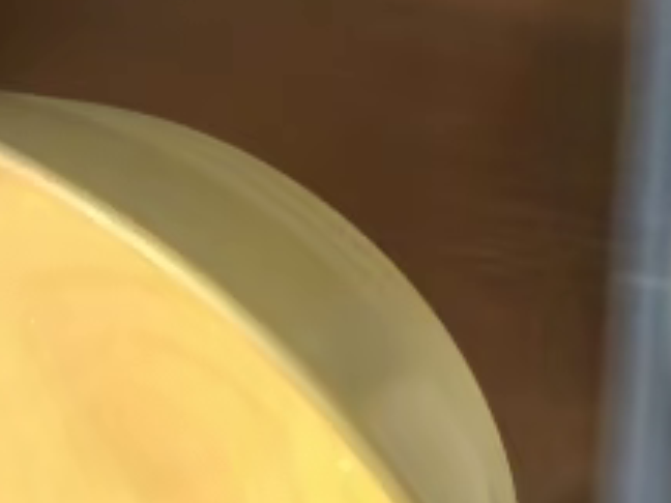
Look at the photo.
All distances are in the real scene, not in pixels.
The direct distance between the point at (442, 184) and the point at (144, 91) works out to 12.0 cm.
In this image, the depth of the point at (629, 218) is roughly 37.5 cm.
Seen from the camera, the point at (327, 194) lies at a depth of 39.0 cm.
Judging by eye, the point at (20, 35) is 42.4 cm from the camera.
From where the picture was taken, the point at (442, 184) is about 38.7 cm away.
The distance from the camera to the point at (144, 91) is 41.1 cm.
